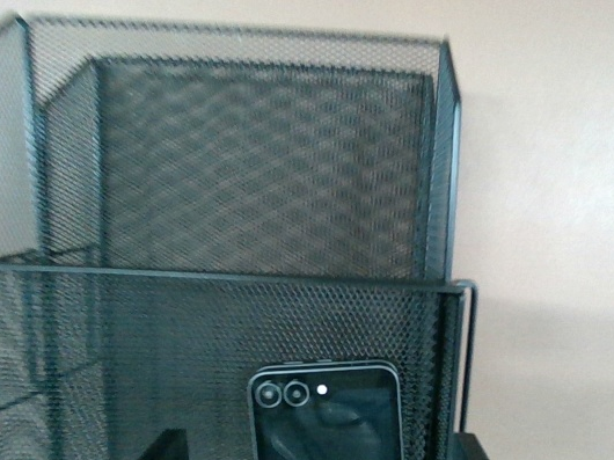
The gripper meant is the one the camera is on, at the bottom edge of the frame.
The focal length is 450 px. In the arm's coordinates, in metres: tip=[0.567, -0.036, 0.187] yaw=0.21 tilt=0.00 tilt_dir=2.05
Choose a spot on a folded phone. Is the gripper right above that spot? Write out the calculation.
Folded phone: at (326, 446)
Spot straight below the gripper: (330, 395)
Error right in the picture ≈ -0.002 m
Error up in the picture ≈ -0.025 m
Picture right, in the arm's axes = (cos(yaw), sin(yaw)) = (cos(0.21), sin(0.21)) = (0.978, 0.208)
Picture up, in the arm's axes = (-sin(yaw), cos(yaw)) = (-0.208, 0.978)
Move = error right * picture right + error up * picture up = -0.002 * (0.978, 0.208) + (-0.025) * (-0.208, 0.978) = (0.003, -0.025) m
Goal = tip + move = (0.567, -0.036) + (0.003, -0.025) = (0.570, -0.061) m
Length of the move = sqrt(0.003^2 + (-0.025)^2) = 0.025 m
Lined up (within 0.02 m)? 0.025 >= 0.02, so no
